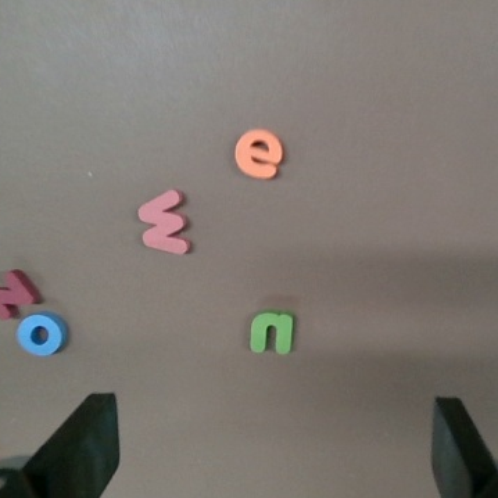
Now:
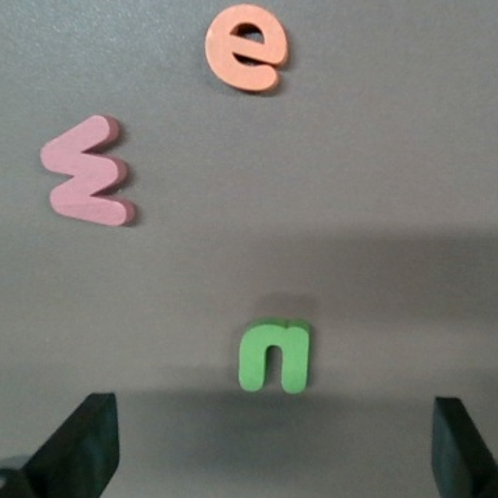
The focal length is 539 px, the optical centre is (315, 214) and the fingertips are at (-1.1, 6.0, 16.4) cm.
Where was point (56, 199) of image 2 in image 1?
[145, 237]
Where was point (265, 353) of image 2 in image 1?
[266, 330]
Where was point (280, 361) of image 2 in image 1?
[275, 334]
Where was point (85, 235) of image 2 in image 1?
[161, 258]
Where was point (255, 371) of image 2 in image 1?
[260, 340]
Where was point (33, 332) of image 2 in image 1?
[127, 316]
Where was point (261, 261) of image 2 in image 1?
[265, 275]
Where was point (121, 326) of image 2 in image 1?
[179, 313]
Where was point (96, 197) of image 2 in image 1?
[169, 237]
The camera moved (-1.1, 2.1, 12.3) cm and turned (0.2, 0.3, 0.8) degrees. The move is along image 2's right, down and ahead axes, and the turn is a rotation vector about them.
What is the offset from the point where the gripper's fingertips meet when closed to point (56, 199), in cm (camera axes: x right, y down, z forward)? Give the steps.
Match in image 1: (145, 237)
Lens distortion: small
With the camera's turn undone = (145, 237) rotated by (-0.2, -0.3, -0.8) degrees = (142, 241)
Disparity in x = 142 - 56 = 86 px
Pixels from centre = 142 - 315 = -173 px
Depth = (focal length * move right - pixels from centre * move ahead) / disparity = (539 * (-1.1) - (-173) * 12.3) / 86 = (-592.9 - (-2127.9)) / 86 = 1535 / 86 = 17.8 cm
Right of the camera = (x - centre x) * depth / focal length = (56 - 315) * 17.8 / 539 = -8.6 cm
Down from the camera = (y - centre y) * depth / focal length = (199 - 214) * 17.8 / 539 = -0.5 cm
From the fingertips = (right, down, depth) - fingertips = (-8.6, -0.5, 17.8) - (-1.1, 6.0, 16.4) = (-7.5, -6.5, 1.4) cm
Between the fingers? no
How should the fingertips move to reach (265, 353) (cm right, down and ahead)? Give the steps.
Match in image 1: (266, 330)
Lens distortion: small, but the shift is too small to rely on once the turn is undone
Depth ~ 18.0 cm
Right of the camera = (x - centre x) * depth / focal length = (265 - 315) * 18.0 / 539 = -1.7 cm
Down from the camera = (y - centre y) * depth / focal length = (353 - 214) * 18.0 / 539 = 4.6 cm
From the fingertips = (right, down, depth) - fingertips = (-1.7, 4.6, 18.0) - (-1.1, 6.0, 16.4) = (-0.6, -1.4, 1.6) cm
Between the fingers? no
